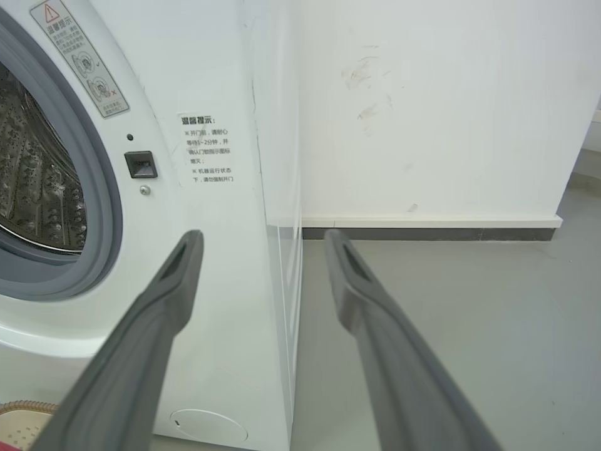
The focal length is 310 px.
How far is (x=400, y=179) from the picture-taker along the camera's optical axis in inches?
34.48

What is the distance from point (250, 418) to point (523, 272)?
76.5 cm

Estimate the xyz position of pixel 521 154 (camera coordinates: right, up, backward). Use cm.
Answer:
(54.0, 17.6, -81.9)

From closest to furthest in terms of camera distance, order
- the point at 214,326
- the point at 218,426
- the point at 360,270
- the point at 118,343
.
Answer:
the point at 118,343 < the point at 360,270 < the point at 214,326 < the point at 218,426

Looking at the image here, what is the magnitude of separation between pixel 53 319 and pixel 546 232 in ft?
3.79

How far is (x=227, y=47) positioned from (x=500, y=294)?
83.3 cm

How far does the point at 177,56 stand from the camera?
0.17m

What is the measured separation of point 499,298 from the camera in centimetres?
76.8

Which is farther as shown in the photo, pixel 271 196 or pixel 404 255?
pixel 404 255

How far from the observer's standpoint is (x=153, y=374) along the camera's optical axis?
6.5 cm

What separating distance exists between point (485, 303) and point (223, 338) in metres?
0.67

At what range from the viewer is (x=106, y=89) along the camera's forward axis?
204 millimetres

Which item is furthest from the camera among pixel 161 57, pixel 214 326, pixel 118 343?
pixel 214 326

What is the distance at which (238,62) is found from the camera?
0.18 m

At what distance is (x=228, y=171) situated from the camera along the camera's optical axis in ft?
0.70

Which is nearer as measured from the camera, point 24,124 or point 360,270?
point 360,270

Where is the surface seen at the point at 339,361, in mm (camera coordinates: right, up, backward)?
(75, -271, -632)

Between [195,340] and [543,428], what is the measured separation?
57.3 centimetres

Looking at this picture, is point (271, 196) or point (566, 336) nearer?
point (271, 196)

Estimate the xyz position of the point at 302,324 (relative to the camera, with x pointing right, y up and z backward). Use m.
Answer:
(0.002, -0.226, -0.716)

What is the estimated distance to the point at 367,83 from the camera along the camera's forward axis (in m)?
0.76

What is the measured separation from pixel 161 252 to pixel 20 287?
0.711ft

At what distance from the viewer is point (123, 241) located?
281mm
